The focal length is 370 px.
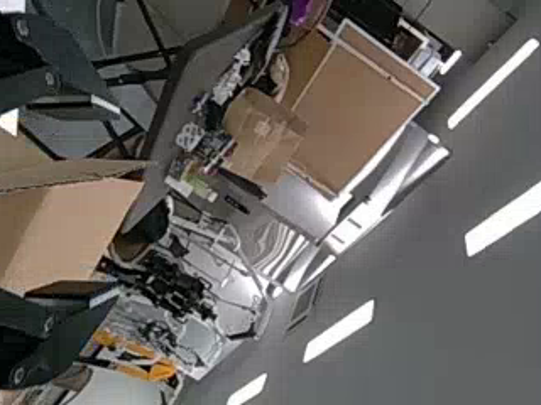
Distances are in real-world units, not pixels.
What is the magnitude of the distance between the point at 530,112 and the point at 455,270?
1.86 m

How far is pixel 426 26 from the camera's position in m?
5.64

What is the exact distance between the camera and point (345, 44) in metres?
3.10

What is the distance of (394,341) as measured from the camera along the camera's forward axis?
296.6 cm

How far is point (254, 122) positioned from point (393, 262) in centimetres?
293.3

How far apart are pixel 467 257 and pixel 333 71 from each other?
1.92m

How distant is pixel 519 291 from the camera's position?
2.17m

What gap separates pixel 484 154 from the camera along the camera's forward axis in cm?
370.1

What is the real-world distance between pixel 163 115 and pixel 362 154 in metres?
2.88

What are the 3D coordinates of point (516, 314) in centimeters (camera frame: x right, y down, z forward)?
(143.7, 65.9, 210.1)

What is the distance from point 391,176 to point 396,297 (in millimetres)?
2001

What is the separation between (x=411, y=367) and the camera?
2.61 m

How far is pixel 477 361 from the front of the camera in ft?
7.04

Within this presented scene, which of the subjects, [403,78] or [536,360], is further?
[403,78]

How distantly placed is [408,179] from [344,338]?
222.0cm

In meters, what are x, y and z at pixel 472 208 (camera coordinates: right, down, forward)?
(1.815, 0.053, 3.245)

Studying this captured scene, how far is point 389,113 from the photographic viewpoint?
130.09 inches

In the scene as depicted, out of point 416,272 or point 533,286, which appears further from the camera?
point 416,272

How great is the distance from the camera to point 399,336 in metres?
2.95

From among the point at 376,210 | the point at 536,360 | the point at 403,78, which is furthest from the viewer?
the point at 376,210

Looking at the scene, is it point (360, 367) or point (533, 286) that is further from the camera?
point (360, 367)

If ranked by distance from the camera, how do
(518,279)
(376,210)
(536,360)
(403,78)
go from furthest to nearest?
(376,210) → (403,78) → (518,279) → (536,360)

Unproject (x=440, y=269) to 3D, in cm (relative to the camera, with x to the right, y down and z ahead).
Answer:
(144.0, 56.8, 307.3)
